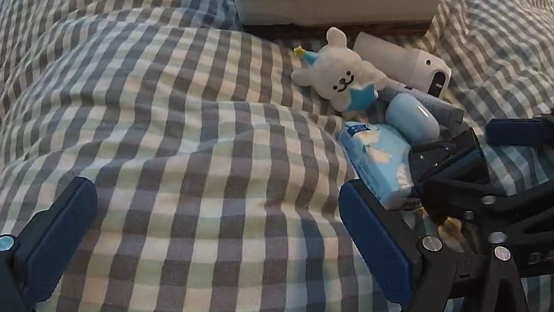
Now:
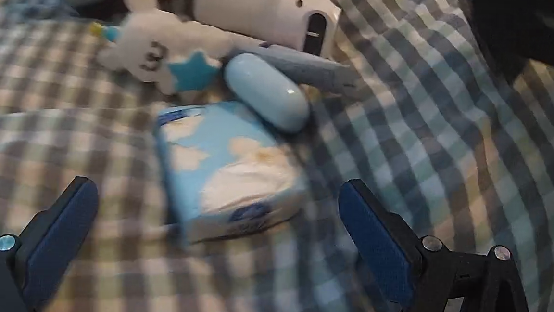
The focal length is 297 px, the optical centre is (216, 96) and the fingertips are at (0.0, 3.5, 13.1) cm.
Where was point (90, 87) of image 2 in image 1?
[290, 94]
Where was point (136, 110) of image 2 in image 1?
[327, 119]
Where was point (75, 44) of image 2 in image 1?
[269, 58]
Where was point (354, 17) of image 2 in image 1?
[454, 75]
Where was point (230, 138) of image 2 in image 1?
[401, 147]
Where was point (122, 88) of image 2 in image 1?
[309, 100]
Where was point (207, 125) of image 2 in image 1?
[384, 137]
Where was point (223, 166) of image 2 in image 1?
[403, 162]
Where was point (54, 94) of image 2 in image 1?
[268, 93]
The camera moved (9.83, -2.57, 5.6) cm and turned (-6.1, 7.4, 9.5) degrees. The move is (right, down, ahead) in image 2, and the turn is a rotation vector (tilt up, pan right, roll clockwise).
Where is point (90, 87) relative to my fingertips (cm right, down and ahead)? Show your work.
Match in image 1: (290, 94)
Lens distortion: small
Without the rotation = (290, 94) rotated by (6.1, -7.4, -9.5) degrees = (247, 54)
Disparity in x = 247 - 90 = 157 px
Pixels from centre = 247 - 216 = 31 px
Depth = (focal length × move right - pixels from centre × move ahead) / disparity = (297 × 9.83 - 31 × 5.6) / 157 = (2919.51 - 173.6) / 157 = 2745.91 / 157 = 17.5 cm
Right of the camera ≈ -8.0 cm
Down from the camera ≈ -0.6 cm
Offset = (right, down, depth) - fingertips = (-8.0, -0.6, 17.5) - (0.0, 3.5, 13.1) = (-8.0, -4.1, 4.4) cm
If I closed now, would that point be between the fingertips? no
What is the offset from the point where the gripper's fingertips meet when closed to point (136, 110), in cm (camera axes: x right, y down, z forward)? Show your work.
Match in image 1: (327, 119)
Lens distortion: small
Without the rotation = (327, 119) rotated by (6.1, -7.4, -9.5) degrees = (285, 72)
Disparity in x = 285 - 136 = 149 px
Pixels from centre = 285 - 216 = 69 px
Depth = (focal length × move right - pixels from centre × move ahead) / disparity = (297 × 9.83 - 69 × 5.6) / 149 = (2919.51 - 386.4) / 149 = 2533.11 / 149 = 17.0 cm
Right of the camera = (x - centre x) × depth / focal length = (136 - 216) × 17.0 / 297 = -4.6 cm
Down from the camera = (y - centre y) × depth / focal length = (110 - 96) × 17.0 / 297 = 0.8 cm
Offset = (right, down, depth) - fingertips = (-4.6, 0.8, 17.0) - (0.0, 3.5, 13.1) = (-4.6, -2.7, 3.9) cm
If I closed now, would that point be between the fingertips? no
